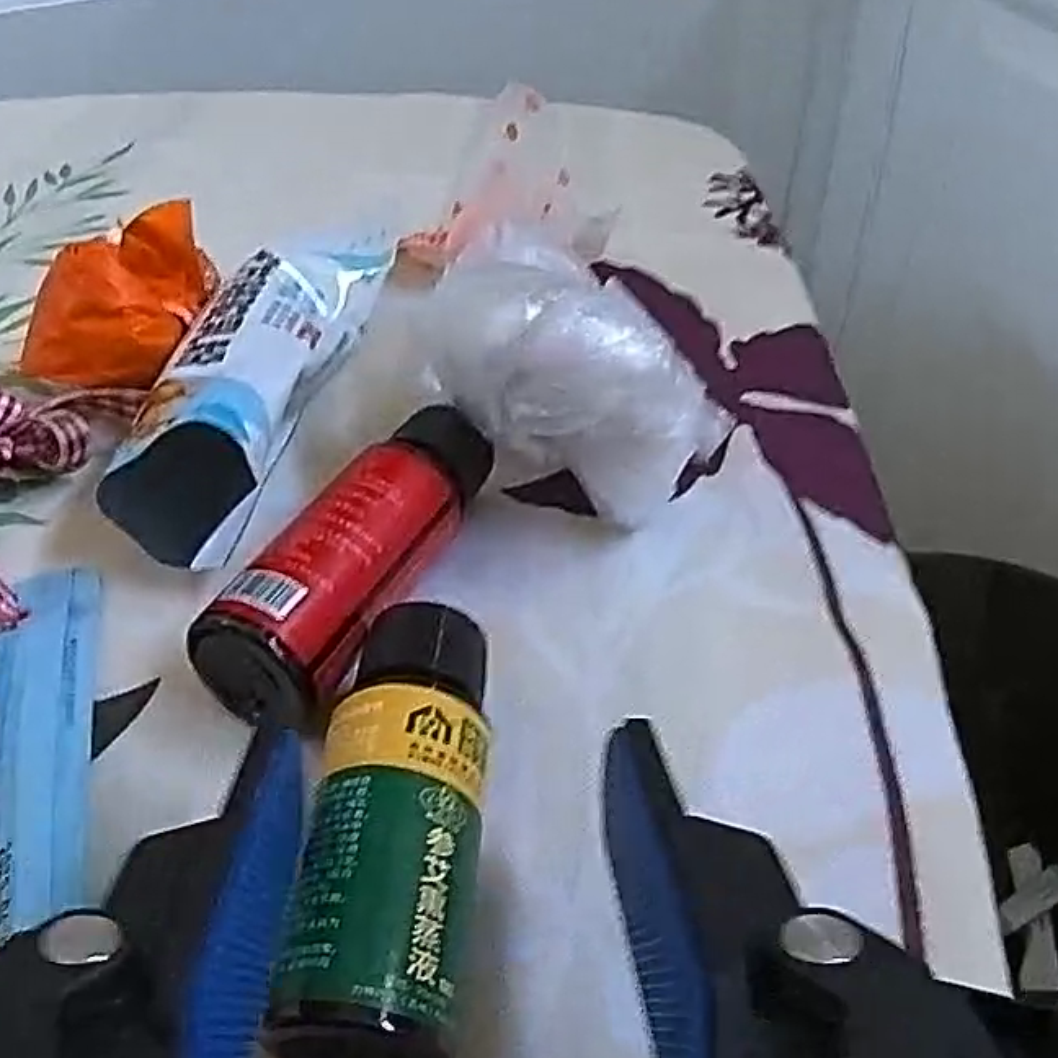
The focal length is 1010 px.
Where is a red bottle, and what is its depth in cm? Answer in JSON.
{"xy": [348, 542], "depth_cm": 16.0}
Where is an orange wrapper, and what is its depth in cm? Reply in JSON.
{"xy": [120, 297], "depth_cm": 20.2}
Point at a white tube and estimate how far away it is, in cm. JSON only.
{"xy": [234, 379], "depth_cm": 17.3}
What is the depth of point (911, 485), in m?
0.722
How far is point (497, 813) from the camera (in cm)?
14.4
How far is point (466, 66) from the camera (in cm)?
66.6
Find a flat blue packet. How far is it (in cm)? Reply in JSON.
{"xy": [38, 738], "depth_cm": 13.6}
